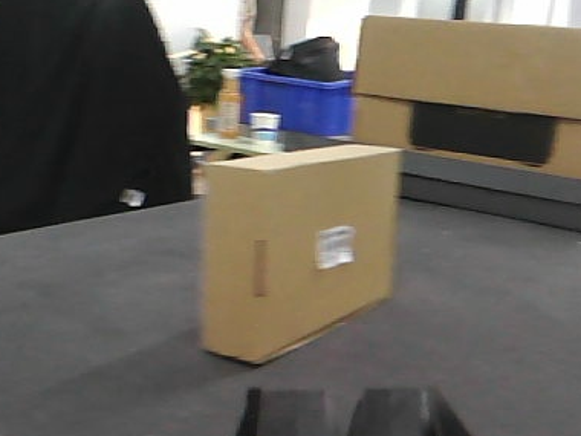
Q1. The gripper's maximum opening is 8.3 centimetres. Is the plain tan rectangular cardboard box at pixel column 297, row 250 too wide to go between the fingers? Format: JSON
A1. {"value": true}

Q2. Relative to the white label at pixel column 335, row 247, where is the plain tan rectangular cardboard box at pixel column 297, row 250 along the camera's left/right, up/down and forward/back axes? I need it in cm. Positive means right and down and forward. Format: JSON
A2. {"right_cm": -2.8, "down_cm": 0.2, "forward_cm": -4.5}

